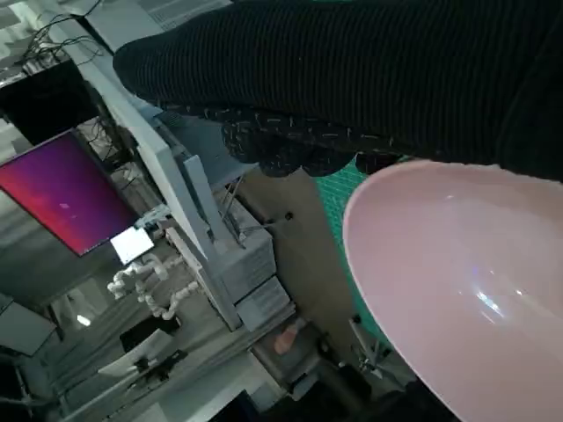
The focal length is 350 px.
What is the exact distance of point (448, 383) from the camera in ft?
0.706

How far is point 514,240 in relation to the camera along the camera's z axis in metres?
0.189

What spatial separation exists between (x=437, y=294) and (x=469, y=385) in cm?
5.4

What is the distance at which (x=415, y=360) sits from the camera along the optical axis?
225 mm

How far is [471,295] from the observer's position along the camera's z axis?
22.0 centimetres

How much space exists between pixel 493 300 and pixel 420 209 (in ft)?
0.266

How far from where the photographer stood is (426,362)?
223mm

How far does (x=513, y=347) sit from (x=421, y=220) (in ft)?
0.306

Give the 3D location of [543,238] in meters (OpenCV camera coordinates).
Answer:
(0.130, 0.014, 0.174)

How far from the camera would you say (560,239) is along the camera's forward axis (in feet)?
0.546

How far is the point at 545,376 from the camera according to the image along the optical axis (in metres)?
0.189

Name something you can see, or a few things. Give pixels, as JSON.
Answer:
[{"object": "glove", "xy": [369, 78]}]

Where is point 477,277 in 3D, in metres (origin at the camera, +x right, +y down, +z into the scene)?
(0.120, 0.041, 0.215)

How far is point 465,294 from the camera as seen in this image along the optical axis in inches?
8.68

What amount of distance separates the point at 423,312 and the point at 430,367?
0.110 feet
